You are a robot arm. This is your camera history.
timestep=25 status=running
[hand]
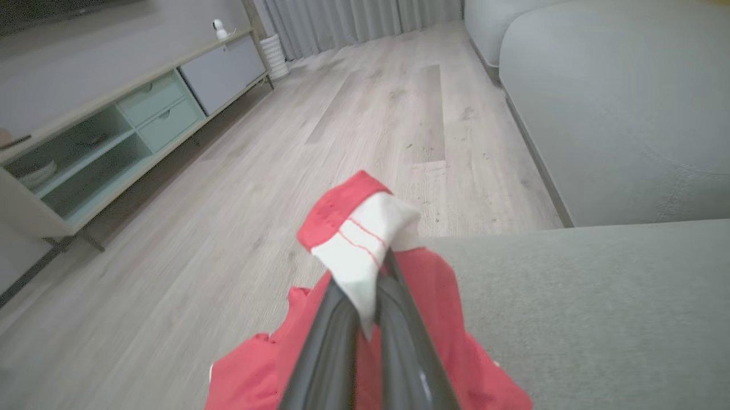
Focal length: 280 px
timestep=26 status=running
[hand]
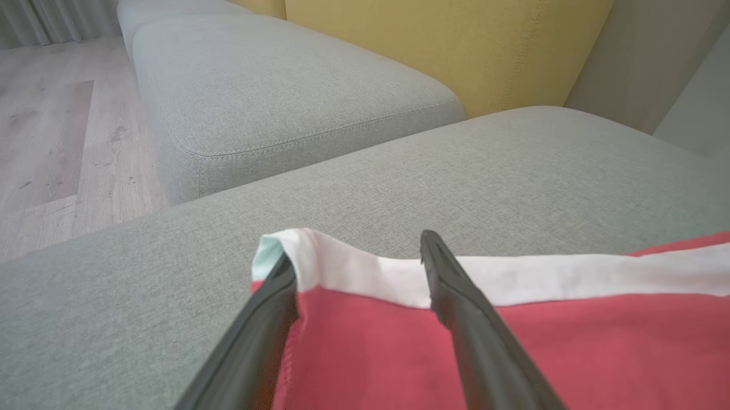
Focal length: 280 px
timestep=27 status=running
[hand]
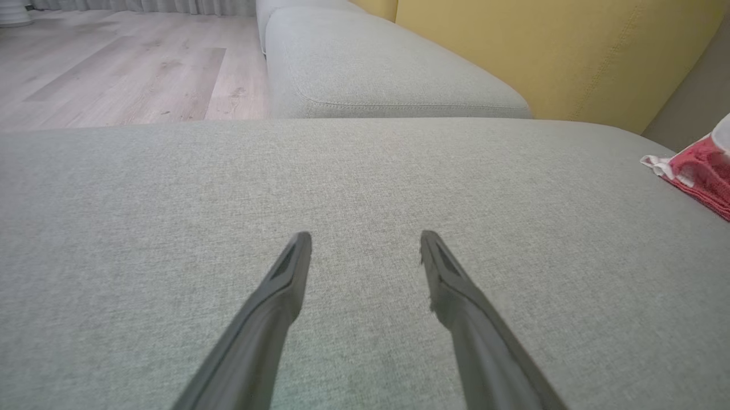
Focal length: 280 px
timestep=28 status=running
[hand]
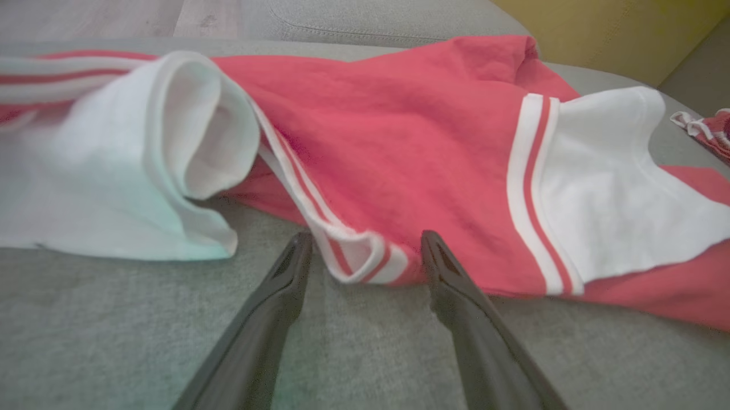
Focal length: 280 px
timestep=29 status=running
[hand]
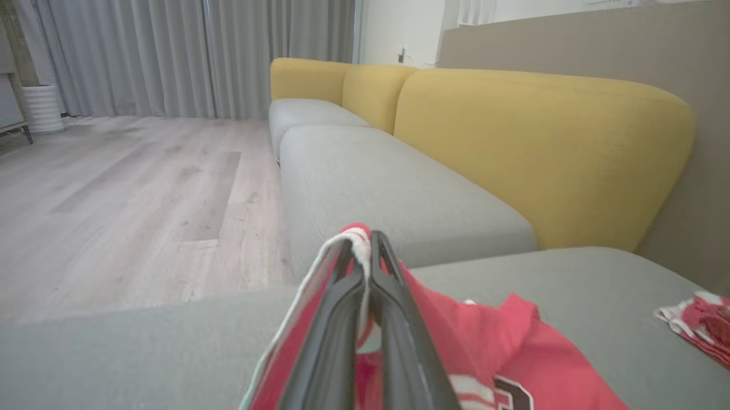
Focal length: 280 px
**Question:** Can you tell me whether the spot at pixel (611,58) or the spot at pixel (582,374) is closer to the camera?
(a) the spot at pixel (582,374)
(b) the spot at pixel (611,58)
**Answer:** a

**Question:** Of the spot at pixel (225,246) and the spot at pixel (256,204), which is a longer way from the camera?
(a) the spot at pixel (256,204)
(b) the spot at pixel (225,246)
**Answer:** a

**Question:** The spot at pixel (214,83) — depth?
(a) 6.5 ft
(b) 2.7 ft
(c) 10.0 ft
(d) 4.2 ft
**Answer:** c

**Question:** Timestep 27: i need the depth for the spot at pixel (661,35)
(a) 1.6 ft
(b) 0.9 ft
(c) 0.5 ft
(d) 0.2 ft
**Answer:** a

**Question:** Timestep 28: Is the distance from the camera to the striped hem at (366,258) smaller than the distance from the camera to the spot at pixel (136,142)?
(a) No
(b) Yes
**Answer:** a

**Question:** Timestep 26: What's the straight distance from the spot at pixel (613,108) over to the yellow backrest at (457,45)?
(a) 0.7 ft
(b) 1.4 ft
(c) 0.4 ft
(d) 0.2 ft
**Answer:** b

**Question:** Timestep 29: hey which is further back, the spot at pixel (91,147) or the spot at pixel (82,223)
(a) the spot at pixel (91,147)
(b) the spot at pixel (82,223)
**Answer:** a

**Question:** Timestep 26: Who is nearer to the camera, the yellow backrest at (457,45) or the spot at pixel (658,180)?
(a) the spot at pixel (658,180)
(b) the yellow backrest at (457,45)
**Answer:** a

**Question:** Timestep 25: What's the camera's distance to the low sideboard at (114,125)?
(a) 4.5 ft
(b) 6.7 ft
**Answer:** a

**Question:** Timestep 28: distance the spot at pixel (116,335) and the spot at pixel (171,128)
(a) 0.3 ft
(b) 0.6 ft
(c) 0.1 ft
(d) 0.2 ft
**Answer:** d

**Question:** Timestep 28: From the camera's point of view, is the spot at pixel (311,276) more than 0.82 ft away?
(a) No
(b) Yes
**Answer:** a

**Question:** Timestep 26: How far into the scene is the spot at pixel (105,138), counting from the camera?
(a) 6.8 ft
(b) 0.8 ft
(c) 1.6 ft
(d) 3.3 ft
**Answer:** d

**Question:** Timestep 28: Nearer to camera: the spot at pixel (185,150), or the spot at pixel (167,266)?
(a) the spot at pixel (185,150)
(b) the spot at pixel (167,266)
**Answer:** a

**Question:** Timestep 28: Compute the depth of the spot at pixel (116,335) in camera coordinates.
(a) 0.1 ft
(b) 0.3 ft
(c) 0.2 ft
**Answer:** b

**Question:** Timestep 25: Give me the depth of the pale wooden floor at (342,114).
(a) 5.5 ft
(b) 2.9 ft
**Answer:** a

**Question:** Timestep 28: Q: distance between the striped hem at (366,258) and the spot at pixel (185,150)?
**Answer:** 0.2 ft

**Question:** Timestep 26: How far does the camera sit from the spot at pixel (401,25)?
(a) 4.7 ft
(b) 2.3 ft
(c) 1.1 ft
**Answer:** b

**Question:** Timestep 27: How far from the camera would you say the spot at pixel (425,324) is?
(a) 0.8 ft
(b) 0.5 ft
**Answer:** b

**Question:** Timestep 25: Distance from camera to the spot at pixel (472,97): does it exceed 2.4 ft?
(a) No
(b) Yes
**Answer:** b

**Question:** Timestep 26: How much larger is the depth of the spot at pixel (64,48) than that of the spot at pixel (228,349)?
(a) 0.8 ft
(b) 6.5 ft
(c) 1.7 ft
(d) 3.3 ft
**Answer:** b

